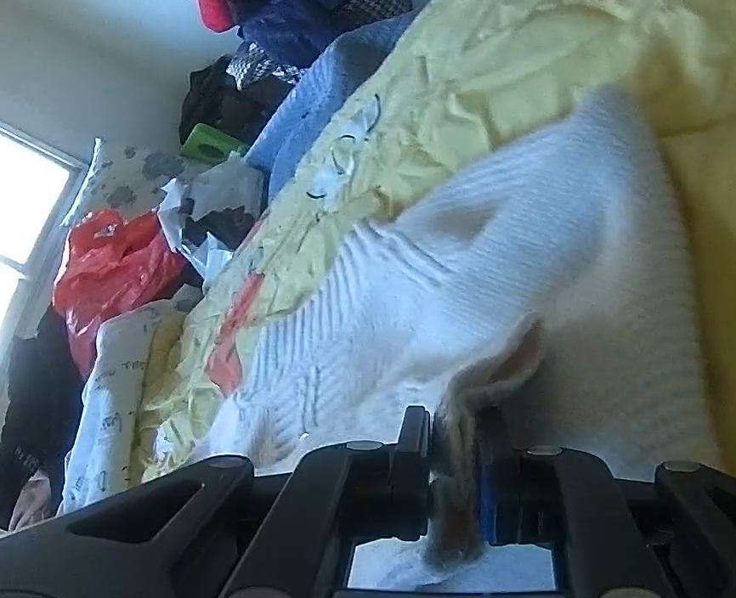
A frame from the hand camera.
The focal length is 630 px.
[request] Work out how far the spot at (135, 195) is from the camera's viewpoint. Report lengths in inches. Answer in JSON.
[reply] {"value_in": 83.2}
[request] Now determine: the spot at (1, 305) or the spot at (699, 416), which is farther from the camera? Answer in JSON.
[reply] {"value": "spot at (1, 305)"}
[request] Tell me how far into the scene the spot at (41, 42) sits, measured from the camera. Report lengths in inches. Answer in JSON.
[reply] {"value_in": 98.5}
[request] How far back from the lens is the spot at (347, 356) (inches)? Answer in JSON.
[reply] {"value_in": 12.6}
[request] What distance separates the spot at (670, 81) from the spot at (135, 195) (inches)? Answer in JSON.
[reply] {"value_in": 85.0}
